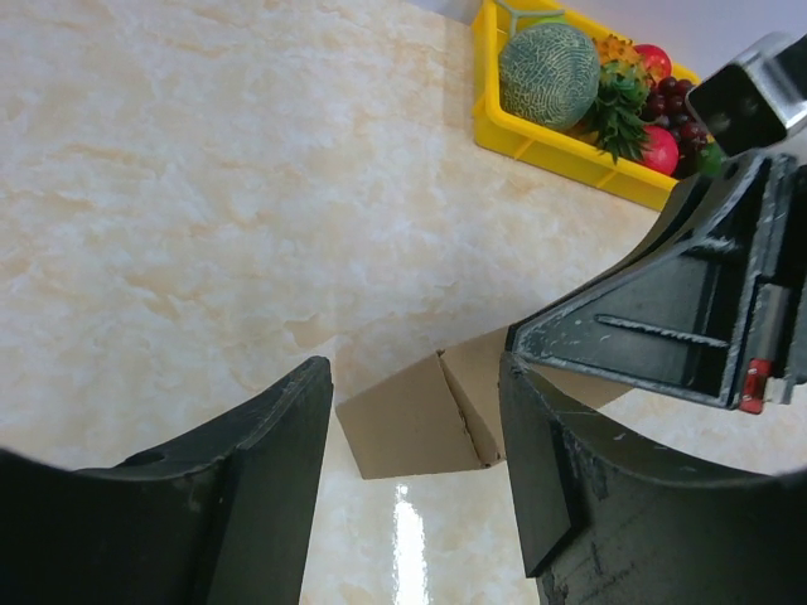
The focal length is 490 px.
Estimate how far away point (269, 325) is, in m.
0.403
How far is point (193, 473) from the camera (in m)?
0.063
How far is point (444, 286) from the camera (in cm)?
48.7
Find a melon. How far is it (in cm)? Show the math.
Pixel: (547, 62)
Endpoints: (499, 76), (598, 76)
Size in pixels = 598 - 499 = 99 px
Physical size ~ 10.5 cm
Distance from the camera = focal length * physical size / size in pixels = 490 * 10.5 / 99 = 52.0 cm
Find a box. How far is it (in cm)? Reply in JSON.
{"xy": [426, 421], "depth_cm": 27.2}
